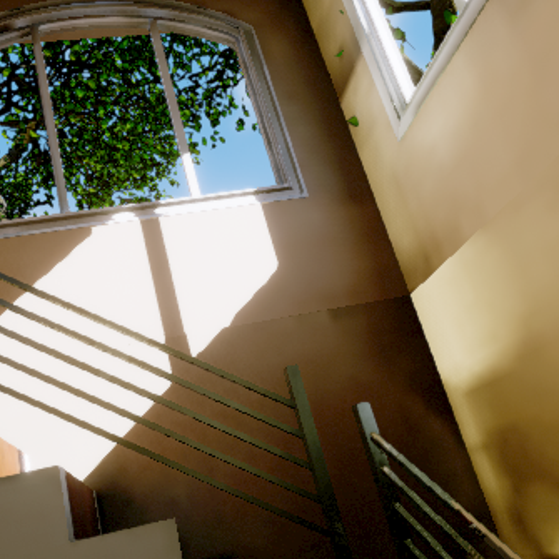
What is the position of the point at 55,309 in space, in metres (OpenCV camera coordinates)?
(-1.14, 0.16, 2.59)

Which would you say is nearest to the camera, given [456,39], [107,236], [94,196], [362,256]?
[456,39]

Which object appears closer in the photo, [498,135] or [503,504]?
[498,135]

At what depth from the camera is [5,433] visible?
2.27m

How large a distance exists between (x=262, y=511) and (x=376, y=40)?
2528mm

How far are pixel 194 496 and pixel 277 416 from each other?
1.85 feet

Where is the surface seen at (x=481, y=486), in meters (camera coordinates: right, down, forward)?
(0.99, 1.04, 2.66)

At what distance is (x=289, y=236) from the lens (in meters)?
3.08

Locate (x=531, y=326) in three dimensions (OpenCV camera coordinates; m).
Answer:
(0.99, 0.21, 2.27)

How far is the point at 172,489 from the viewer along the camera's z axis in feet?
7.62

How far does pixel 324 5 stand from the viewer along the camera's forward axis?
3.65 meters

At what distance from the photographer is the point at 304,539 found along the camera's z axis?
2.36 meters

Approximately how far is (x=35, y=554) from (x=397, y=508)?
3.21 ft

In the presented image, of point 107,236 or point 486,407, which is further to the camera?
point 107,236

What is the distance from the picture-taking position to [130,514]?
2.23 meters

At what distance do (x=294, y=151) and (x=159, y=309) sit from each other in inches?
51.7

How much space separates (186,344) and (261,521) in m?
0.93

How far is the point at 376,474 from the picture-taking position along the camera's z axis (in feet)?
4.86

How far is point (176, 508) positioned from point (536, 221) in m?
1.90

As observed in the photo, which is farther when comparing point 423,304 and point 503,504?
point 423,304

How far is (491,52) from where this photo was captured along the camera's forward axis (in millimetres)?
2344

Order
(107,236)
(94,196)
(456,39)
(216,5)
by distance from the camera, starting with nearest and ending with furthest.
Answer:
(456,39) → (107,236) → (216,5) → (94,196)

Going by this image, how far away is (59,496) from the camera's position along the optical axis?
1341mm
